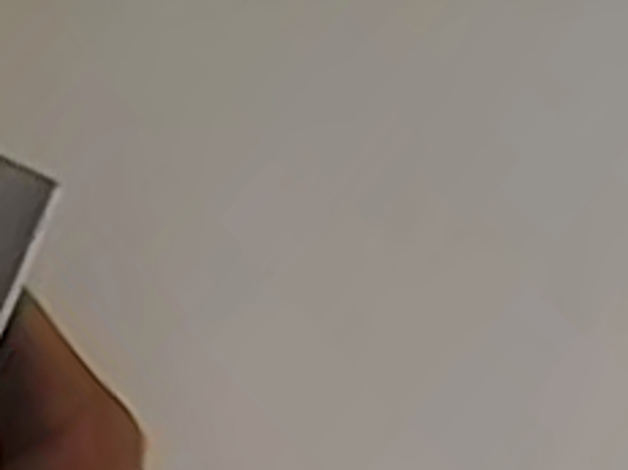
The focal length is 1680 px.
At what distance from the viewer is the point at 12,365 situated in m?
0.34

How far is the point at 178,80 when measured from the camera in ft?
2.17

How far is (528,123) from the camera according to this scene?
652mm

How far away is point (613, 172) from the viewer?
2.227 feet

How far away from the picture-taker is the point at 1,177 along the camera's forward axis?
340 millimetres

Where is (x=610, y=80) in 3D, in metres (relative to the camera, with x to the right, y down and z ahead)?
(0.107, -0.056, 0.617)

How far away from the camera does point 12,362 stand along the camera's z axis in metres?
0.34

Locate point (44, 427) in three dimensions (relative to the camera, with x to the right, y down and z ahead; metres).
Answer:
(-0.056, 0.040, 0.346)

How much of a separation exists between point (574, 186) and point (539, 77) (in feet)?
0.26

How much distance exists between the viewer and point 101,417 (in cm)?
35.8

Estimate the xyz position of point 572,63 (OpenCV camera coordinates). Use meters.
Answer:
(0.091, -0.060, 0.603)

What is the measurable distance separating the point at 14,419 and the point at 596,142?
1.201ft

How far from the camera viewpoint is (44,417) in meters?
0.35

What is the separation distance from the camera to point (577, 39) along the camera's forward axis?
23.40 inches
